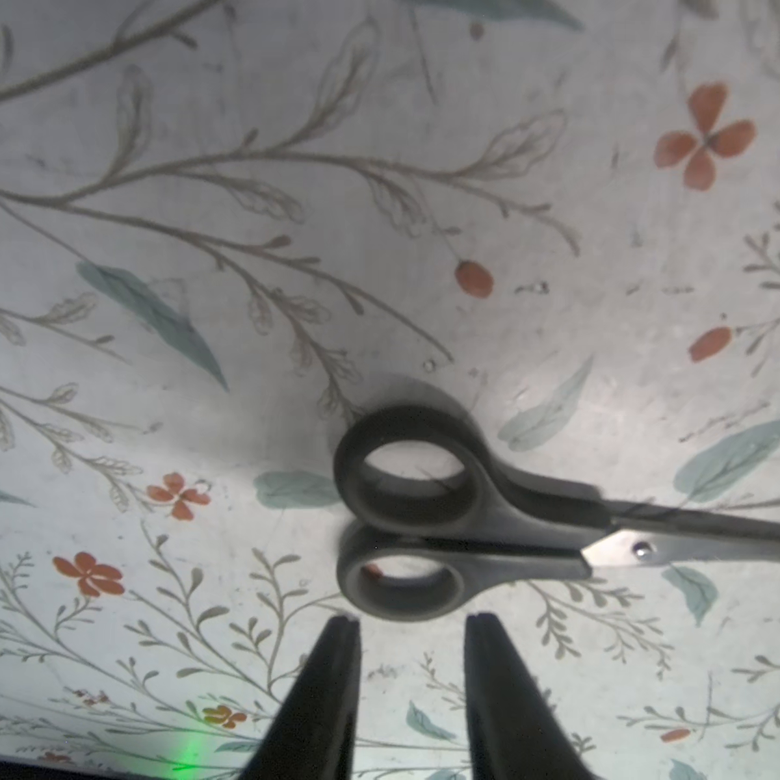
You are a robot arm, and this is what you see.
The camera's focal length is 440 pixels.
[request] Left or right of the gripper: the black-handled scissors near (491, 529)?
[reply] Right.
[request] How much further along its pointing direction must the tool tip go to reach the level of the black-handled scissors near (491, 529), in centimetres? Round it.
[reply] 2 centimetres.
